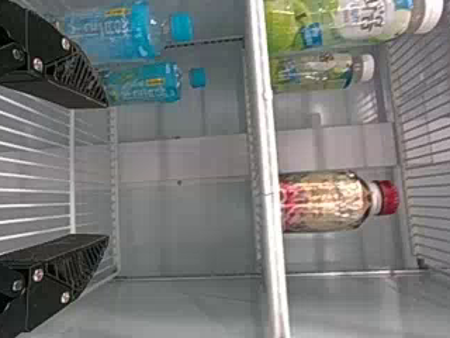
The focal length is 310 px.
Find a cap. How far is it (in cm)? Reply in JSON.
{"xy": [182, 20], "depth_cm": 35.1}
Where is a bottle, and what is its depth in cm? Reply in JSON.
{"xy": [331, 200], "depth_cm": 30.6}
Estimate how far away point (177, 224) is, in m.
0.624
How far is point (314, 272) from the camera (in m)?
0.567
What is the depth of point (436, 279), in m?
0.484
